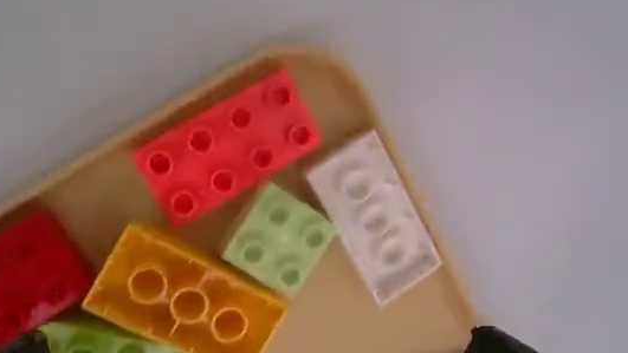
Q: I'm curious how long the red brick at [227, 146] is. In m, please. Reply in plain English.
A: Best guess, 0.063 m.
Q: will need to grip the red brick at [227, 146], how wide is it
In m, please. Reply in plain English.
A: Somewhere near 0.031 m.
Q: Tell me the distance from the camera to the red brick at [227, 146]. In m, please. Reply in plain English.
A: Looks like 0.167 m.
